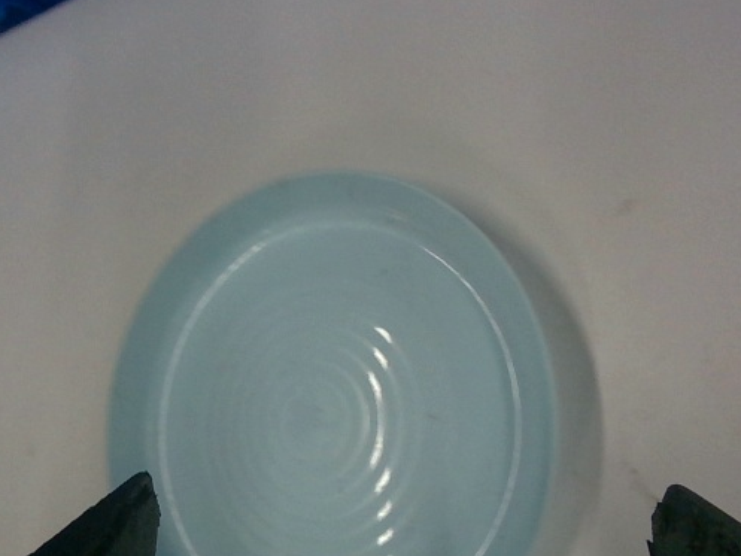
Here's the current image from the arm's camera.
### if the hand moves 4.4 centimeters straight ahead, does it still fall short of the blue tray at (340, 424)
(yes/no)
yes

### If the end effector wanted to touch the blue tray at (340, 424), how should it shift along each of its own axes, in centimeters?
left by 1.4 centimeters / down by 6.1 centimeters / forward by 10.5 centimeters

